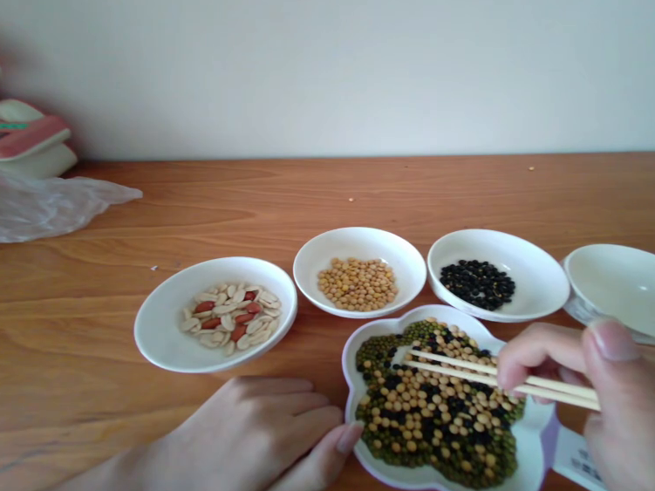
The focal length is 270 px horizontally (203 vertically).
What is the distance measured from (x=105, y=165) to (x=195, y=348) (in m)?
0.466

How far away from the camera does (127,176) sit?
44.7 cm

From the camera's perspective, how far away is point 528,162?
44.8cm

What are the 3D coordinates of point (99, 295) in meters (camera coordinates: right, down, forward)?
(-0.232, 0.067, 0.298)

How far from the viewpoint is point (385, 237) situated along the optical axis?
0.266 metres

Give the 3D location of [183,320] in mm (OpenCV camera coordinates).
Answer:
(-124, 86, 250)

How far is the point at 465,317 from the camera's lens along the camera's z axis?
222 mm

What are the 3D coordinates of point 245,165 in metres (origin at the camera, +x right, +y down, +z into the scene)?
(-0.136, -0.178, 0.457)

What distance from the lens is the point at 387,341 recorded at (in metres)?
0.238

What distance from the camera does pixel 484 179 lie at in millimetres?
412

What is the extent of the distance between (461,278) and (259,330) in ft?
0.681

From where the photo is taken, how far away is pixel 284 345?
0.250 metres

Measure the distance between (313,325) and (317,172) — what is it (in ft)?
1.030

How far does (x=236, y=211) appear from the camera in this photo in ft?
1.252

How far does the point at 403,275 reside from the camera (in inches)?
10.66
